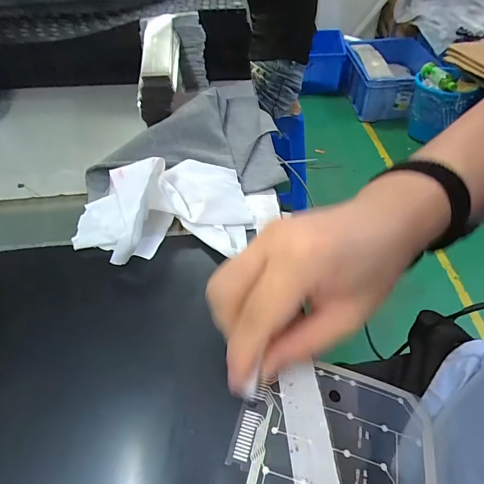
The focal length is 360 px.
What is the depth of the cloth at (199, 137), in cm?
36.7
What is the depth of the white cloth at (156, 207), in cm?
28.0
